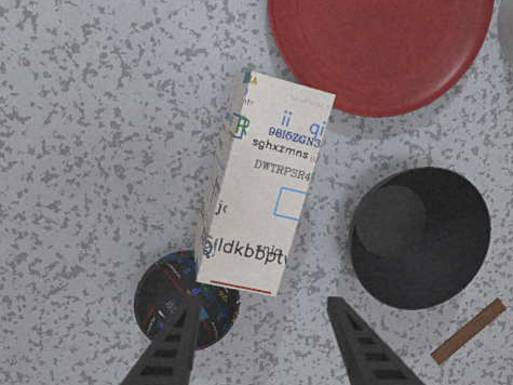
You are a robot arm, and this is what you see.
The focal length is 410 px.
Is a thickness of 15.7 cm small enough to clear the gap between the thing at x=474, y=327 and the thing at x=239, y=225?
Yes
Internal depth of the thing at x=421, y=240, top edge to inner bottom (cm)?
6.8
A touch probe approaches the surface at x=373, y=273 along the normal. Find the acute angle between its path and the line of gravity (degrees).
61
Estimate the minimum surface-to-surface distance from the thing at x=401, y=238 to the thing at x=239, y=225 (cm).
7.4
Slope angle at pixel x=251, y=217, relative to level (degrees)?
0
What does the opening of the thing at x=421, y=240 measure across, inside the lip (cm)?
15.8
